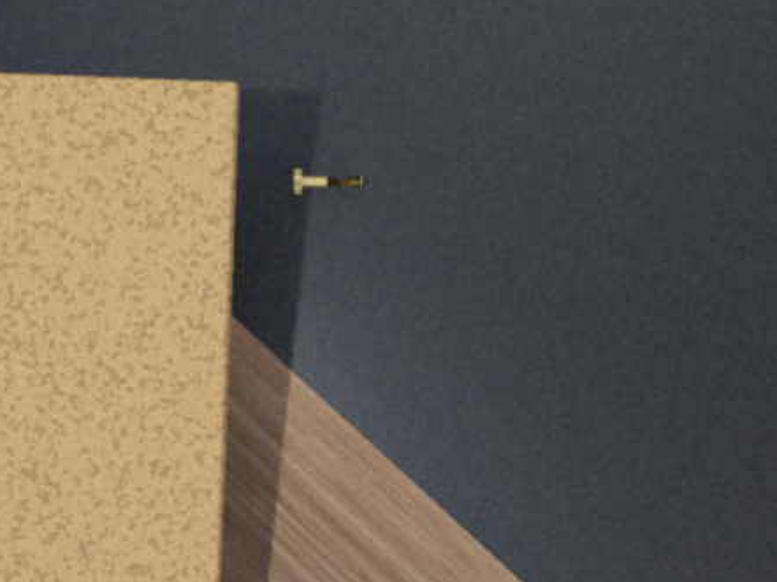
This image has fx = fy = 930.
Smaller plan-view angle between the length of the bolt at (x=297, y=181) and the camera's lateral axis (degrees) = 2
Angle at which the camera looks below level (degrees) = 81
